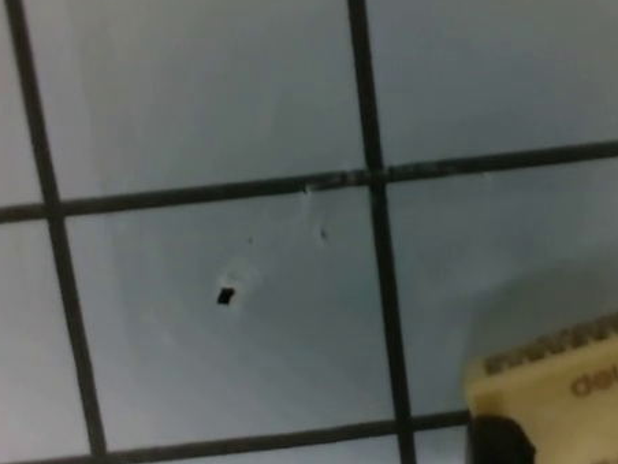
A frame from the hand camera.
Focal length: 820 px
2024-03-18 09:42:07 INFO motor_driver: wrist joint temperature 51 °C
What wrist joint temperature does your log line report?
51 °C

What's the depth of the eraser @ 598,401 in this frame?
11.5 cm

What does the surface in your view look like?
It is a pale bluish-grey surface divided into squares by dark lines, like tiles.

From this vantage point, how far off is the spot at pixel 539,275?
12.4 cm

does the spot at pixel 286,248 sit further than 30 cm away from the lens
no

What's the depth of the spot at pixel 298,368 in this frame?
12.7 cm

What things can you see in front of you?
I can see a pale surface with dark grid lines, a small black mark, and part of a yellowish object with lettering on it.

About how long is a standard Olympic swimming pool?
50 metres

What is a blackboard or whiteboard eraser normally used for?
Wiping marks off a board

